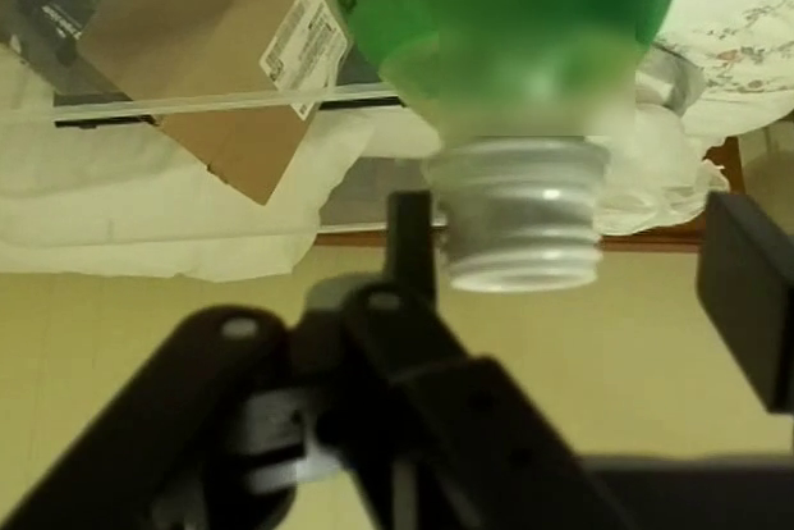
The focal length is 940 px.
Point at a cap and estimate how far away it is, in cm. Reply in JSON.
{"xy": [521, 213], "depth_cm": 14.6}
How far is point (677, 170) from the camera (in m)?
1.107
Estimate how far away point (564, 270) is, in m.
0.148
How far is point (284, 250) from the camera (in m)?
1.262
